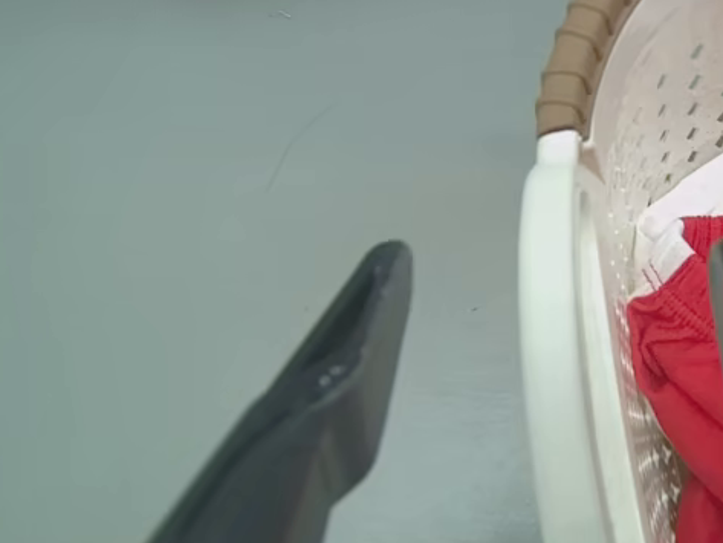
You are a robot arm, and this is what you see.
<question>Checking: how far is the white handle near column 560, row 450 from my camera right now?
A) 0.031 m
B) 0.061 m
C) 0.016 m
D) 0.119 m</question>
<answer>D)</answer>
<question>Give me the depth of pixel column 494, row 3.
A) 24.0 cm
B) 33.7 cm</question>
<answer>B)</answer>
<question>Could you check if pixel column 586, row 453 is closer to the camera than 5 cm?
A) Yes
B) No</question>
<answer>B)</answer>
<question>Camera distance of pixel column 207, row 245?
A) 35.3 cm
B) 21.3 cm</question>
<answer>A)</answer>
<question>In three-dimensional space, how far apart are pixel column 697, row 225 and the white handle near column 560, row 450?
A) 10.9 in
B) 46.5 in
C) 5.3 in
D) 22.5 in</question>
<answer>C)</answer>
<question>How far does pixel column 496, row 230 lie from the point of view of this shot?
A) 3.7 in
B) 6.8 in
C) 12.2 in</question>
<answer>C)</answer>
